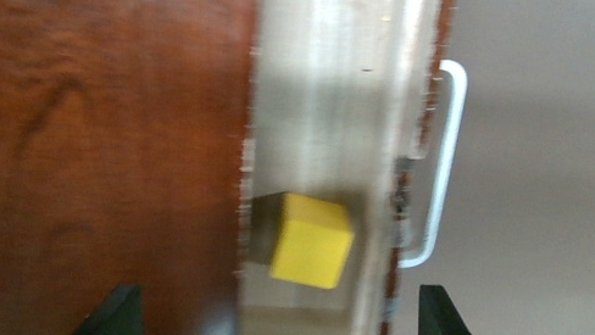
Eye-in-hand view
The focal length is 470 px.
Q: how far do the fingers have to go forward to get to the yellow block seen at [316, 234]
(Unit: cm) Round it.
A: In the pointing direction, the distance still to close between the jaws and the yellow block seen at [316, 234] is 17 centimeters.
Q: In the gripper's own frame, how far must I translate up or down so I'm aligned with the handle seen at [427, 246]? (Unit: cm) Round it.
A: In the gripper's own frame, the vertical correction needed to align with the handle seen at [427, 246] is 12 centimeters down.
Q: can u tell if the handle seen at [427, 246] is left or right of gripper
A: Relative to the gripper, the handle seen at [427, 246] is on the right.
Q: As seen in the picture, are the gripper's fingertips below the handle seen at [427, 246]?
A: Yep.
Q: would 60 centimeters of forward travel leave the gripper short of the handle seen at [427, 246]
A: Nope
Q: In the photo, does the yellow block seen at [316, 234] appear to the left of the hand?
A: Nope
